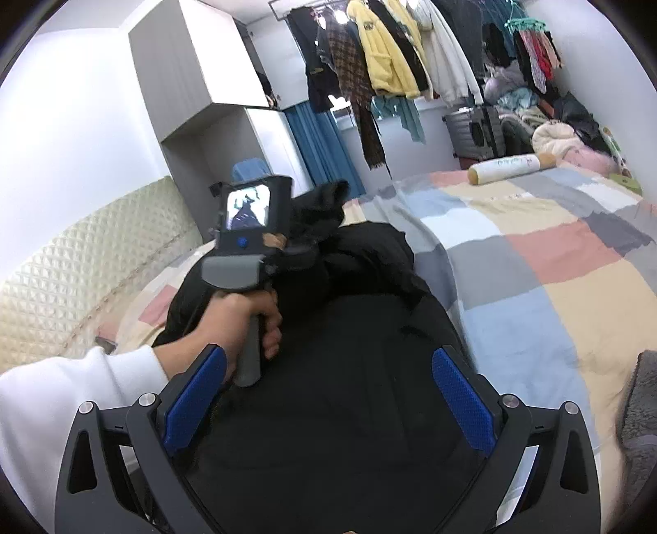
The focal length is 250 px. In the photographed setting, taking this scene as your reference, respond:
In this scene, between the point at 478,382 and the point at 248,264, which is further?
the point at 248,264

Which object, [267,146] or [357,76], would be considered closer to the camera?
[357,76]

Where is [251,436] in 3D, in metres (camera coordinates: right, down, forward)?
(-0.073, 0.157, 0.200)

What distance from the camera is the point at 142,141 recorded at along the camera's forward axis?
105.6 cm

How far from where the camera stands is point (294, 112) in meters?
1.855

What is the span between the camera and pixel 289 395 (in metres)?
0.242

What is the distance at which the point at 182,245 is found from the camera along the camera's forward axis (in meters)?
1.176

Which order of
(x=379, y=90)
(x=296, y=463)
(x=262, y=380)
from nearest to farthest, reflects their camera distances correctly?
(x=296, y=463) → (x=262, y=380) → (x=379, y=90)

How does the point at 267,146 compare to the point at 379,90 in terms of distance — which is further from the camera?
the point at 267,146

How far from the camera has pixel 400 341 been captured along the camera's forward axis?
274 mm

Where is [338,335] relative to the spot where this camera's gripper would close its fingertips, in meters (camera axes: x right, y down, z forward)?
(0.015, 0.041, 0.182)

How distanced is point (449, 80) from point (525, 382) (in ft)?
5.143

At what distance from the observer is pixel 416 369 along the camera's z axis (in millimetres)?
234

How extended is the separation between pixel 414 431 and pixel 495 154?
6.268 feet

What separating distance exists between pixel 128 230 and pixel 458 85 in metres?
1.803

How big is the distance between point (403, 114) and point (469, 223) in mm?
1402

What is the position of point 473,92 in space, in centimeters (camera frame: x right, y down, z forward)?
(77.1, -94.9, 88.9)

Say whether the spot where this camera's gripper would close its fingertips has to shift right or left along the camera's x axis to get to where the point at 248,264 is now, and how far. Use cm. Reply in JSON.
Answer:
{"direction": "left", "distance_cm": 6.9}

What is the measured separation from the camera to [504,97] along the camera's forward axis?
119.8 centimetres

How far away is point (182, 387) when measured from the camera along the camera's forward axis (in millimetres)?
76

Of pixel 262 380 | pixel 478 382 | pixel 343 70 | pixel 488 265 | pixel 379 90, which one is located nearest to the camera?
pixel 478 382

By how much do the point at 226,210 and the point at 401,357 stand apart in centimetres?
25.1

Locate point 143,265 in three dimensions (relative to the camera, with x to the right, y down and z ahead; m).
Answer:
(-0.827, -0.038, 0.926)

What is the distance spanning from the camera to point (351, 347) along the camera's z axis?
0.290m

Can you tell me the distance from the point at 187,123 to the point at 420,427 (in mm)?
1560

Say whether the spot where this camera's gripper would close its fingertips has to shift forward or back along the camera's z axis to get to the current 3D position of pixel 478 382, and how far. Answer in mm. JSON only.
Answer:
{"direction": "back", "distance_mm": 52}

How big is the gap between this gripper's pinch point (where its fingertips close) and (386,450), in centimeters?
12.4
